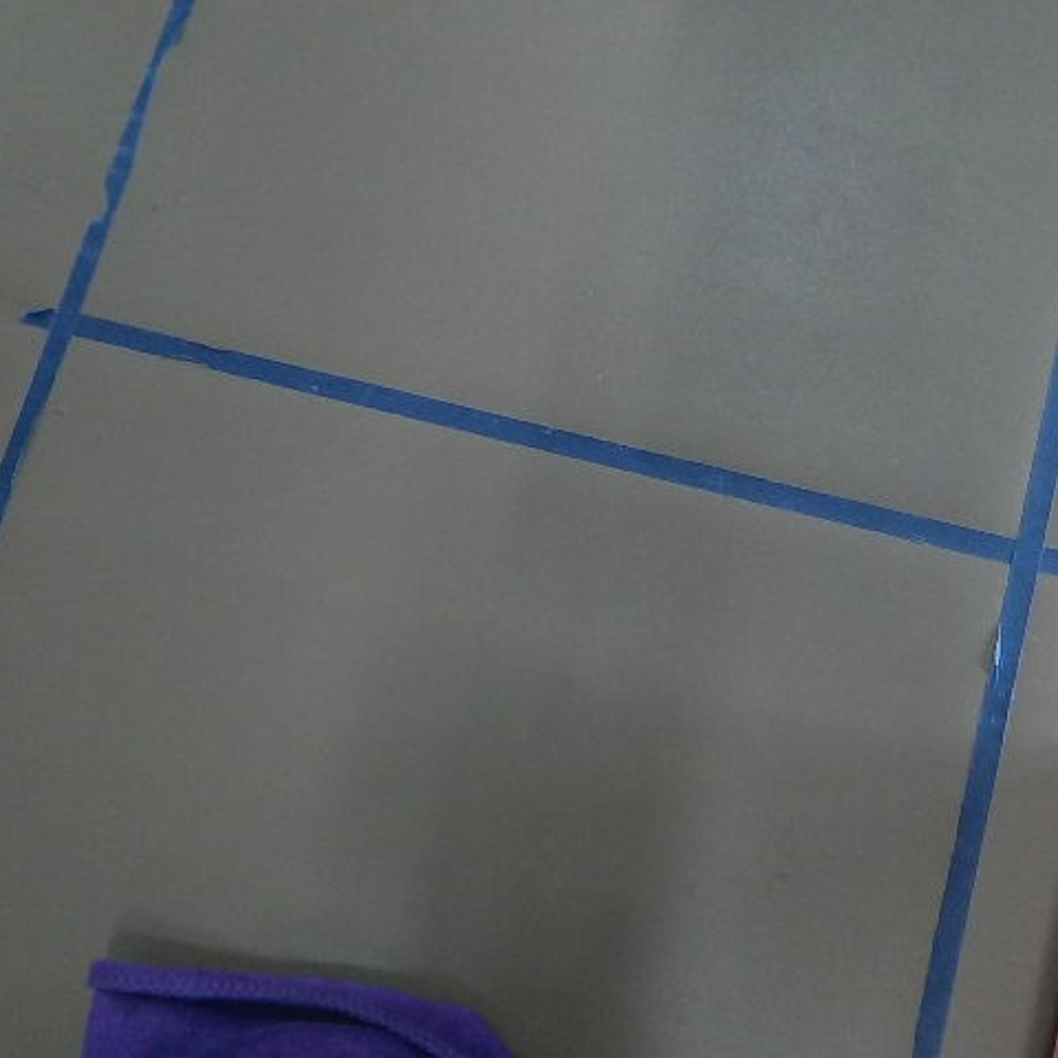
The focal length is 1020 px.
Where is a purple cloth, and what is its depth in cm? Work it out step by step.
Location: (153, 1012)
Edge pixels: (93, 1009), (468, 1009)
Size in the image = 468 − 93 = 375 px
Physical size ≈ 13.3 cm
Depth = focal length × physical size / size in the image = 1020 × 13.3 / 375 = 36.2 cm
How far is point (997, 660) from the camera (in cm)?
38.2
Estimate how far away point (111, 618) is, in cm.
40.1
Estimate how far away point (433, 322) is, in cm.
41.5
